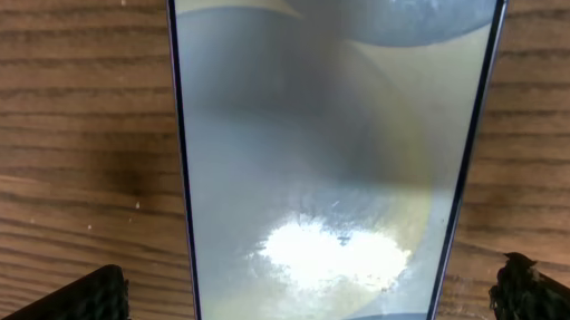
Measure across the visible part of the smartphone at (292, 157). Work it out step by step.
Real size: about 7.6 cm
Endpoints: (182, 157), (470, 157)
Apparent size = 470 - 182 = 288 px
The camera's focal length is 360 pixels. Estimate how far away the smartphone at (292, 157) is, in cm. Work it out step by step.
Distance from the camera = focal length * real size / apparent size = 360 * 7.6 / 288 = 9.5 cm
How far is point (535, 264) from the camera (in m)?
0.112
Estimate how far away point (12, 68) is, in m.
0.100
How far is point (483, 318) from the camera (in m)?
0.122
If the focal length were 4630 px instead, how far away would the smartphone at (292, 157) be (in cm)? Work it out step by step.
Distance from the camera = focal length * real size / apparent size = 4630 * 7.6 / 288 = 122.2 cm
